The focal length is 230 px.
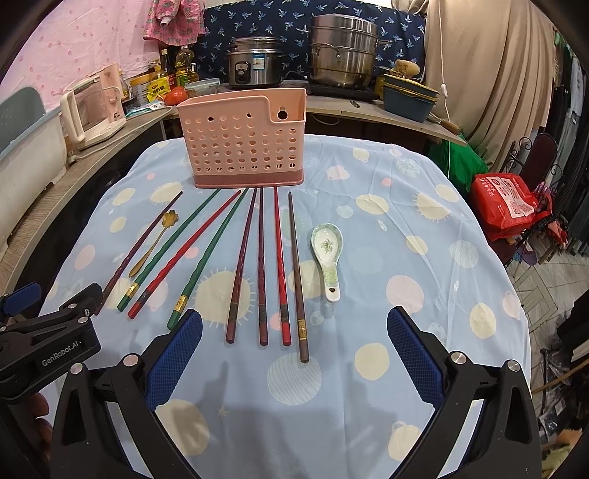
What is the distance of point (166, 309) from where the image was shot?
209 millimetres

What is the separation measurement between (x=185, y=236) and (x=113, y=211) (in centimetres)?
19.0

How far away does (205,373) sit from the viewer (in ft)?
0.56

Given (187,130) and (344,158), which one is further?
(344,158)

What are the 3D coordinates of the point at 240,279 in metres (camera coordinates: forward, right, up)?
(0.237, -0.059, -0.034)

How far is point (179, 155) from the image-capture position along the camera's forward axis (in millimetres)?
431

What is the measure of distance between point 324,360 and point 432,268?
175mm

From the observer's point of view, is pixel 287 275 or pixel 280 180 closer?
pixel 287 275

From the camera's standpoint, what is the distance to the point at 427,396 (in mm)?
60

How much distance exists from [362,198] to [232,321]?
253 millimetres

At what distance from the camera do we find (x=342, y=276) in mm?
242

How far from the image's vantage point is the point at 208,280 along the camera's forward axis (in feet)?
0.77

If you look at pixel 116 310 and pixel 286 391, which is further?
pixel 116 310

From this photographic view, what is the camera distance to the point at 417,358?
7.4 centimetres

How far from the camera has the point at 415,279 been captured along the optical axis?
0.24 m

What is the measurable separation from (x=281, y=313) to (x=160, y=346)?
14.9cm

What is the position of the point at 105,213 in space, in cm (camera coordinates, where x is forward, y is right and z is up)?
(30.6, -34.8, 6.2)
